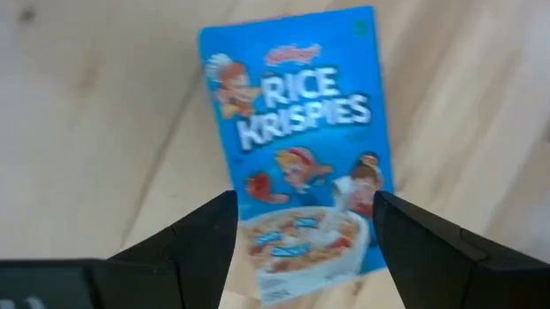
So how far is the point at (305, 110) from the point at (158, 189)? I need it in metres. 0.093 m
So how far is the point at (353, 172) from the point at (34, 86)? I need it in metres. 0.154 m
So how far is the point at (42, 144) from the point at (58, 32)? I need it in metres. 0.054 m
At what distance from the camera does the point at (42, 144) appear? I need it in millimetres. 141 mm
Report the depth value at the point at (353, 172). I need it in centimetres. 12.4 cm
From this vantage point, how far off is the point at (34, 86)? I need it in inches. 5.3 in
